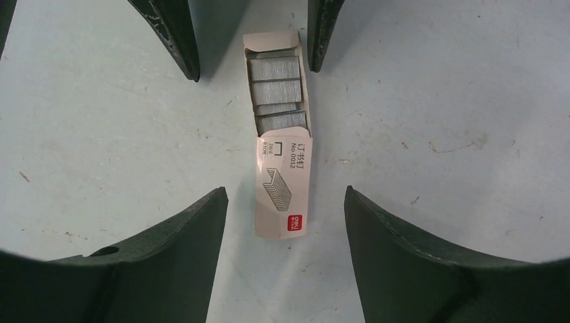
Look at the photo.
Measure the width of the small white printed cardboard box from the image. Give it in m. roughly 0.027 m
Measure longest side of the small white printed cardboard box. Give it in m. roughly 0.105 m
